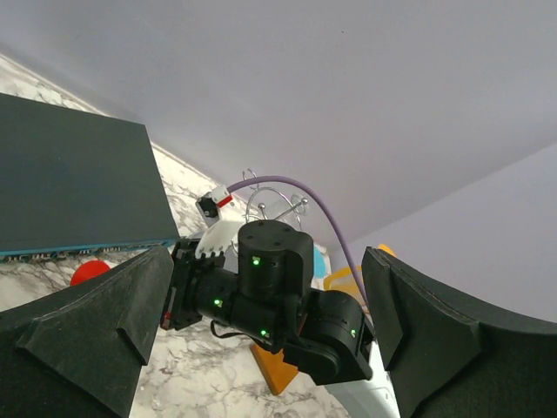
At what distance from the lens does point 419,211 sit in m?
1.101

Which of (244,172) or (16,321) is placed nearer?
(16,321)

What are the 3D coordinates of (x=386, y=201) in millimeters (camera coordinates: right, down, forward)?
(333, -37, 1076)

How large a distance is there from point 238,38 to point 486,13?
47.9 centimetres

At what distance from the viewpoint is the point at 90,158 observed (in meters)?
0.641

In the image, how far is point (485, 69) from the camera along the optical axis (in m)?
0.737

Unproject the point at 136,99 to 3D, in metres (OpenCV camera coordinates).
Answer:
(-0.324, -0.253, 0.756)

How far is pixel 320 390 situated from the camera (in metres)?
0.884

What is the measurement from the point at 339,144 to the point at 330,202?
0.758 feet

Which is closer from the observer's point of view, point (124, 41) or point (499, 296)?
point (124, 41)

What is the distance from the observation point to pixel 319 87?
75.6 cm

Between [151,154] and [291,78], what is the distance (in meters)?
0.351

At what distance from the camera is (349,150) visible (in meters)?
0.905

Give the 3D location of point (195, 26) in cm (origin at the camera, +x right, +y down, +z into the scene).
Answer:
(-16.3, -35.4, 64.1)

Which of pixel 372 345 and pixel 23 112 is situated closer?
pixel 372 345

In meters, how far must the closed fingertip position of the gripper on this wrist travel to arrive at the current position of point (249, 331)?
0.223

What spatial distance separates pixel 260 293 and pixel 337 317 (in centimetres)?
7.8

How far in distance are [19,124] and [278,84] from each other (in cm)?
48.9

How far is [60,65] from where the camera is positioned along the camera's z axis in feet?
2.254

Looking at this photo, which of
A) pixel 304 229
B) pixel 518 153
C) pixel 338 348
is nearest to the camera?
pixel 338 348

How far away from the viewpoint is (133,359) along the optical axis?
0.375 ft

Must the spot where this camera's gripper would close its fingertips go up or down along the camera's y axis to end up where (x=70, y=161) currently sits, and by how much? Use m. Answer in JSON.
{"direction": "up", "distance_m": 0.112}

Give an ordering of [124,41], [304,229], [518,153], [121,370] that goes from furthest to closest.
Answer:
1. [304,229]
2. [518,153]
3. [124,41]
4. [121,370]

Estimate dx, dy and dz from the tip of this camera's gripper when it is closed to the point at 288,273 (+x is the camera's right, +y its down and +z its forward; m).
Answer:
(0.013, 0.037, 0.165)

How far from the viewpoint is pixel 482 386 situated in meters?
0.066

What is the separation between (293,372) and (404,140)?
0.645 metres

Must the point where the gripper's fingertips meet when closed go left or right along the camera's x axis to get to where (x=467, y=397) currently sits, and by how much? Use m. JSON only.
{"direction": "right", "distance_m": 0.046}
